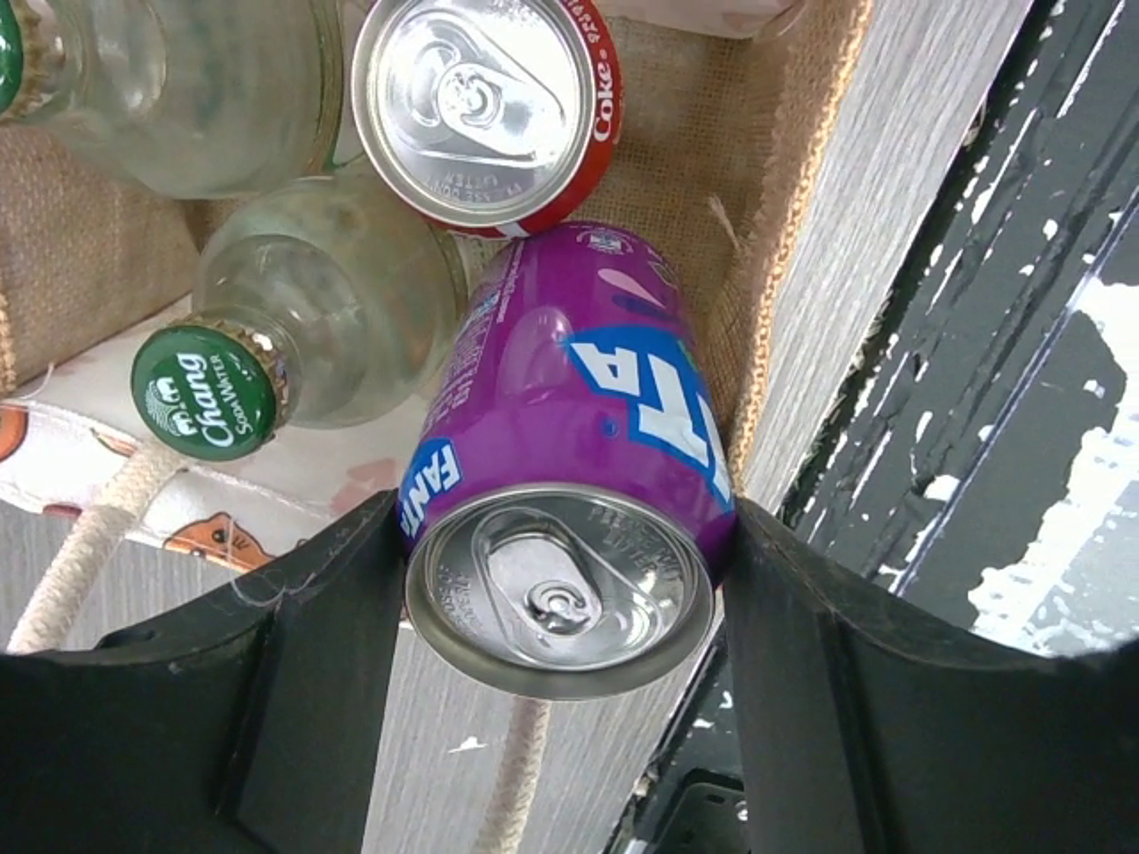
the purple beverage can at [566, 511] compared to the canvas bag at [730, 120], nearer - The purple beverage can
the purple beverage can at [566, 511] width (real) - 5.6 cm
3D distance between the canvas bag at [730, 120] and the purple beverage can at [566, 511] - 19.4 cm
